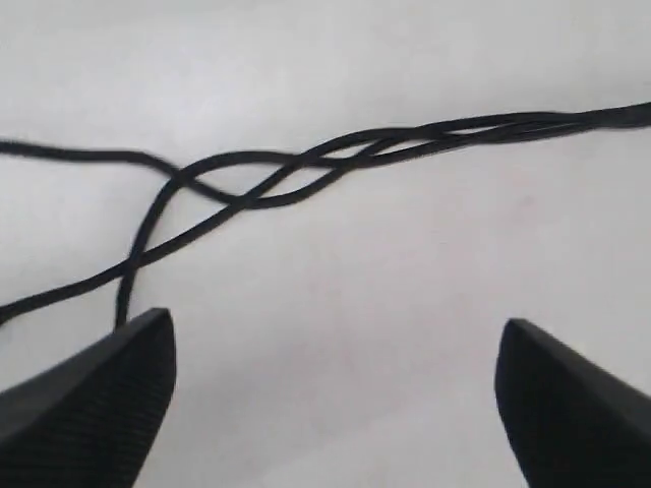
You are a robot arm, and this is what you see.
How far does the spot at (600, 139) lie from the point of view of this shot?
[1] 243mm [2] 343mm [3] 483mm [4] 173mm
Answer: 2
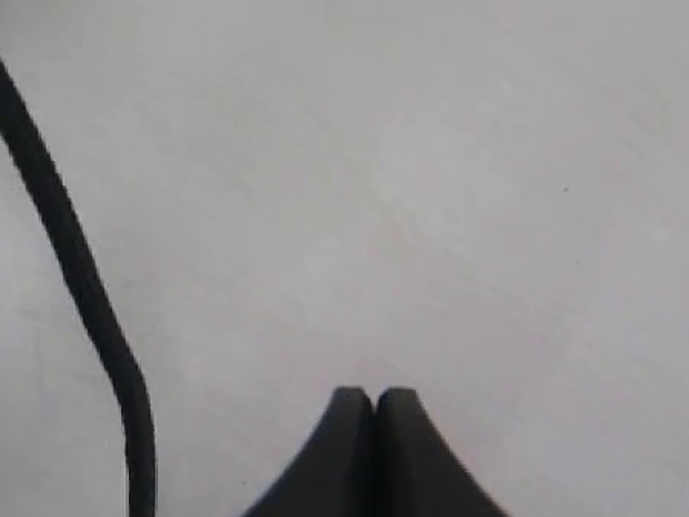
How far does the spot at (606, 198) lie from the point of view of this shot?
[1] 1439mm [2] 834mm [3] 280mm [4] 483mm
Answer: 3
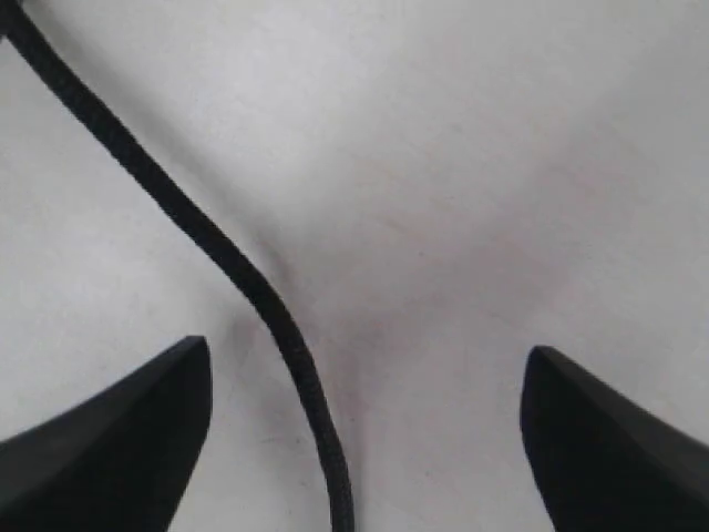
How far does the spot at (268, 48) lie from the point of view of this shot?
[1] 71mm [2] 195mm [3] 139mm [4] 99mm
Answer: 3
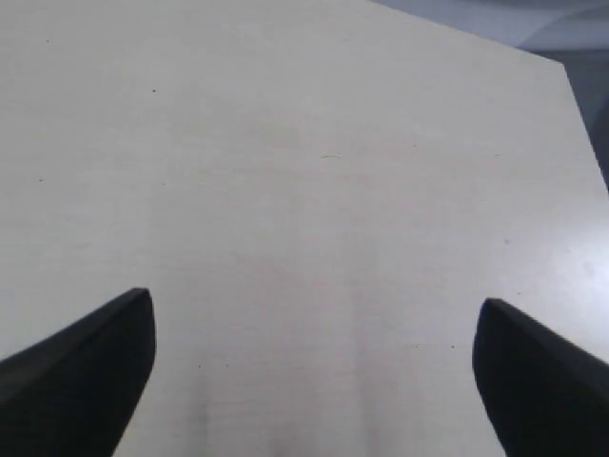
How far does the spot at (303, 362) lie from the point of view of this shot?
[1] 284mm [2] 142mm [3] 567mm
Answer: 1
